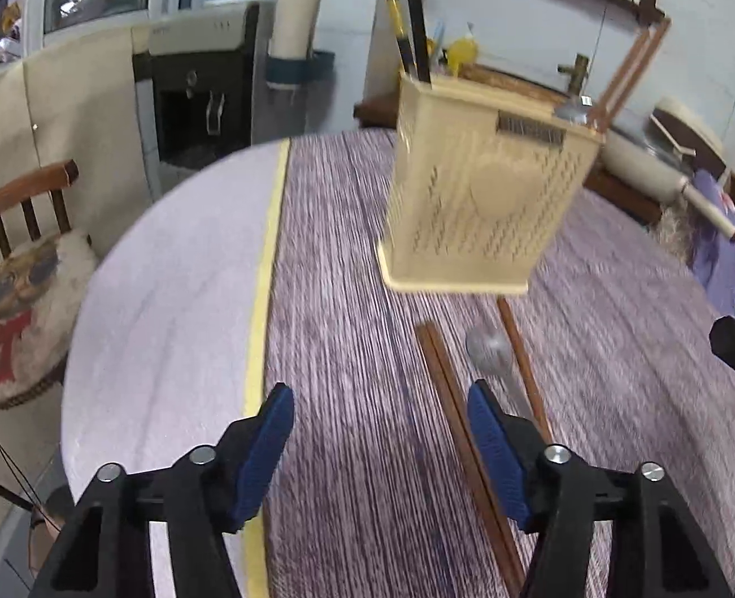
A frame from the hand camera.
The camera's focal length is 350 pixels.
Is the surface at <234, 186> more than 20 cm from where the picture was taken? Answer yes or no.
Yes.
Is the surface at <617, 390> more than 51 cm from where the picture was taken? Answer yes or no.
No.
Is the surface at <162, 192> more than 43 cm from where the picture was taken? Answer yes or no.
Yes.
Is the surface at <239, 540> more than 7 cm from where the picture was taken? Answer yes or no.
Yes.
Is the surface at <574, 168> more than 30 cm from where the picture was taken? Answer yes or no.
No.
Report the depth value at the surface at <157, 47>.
I'd say 20.9 in.
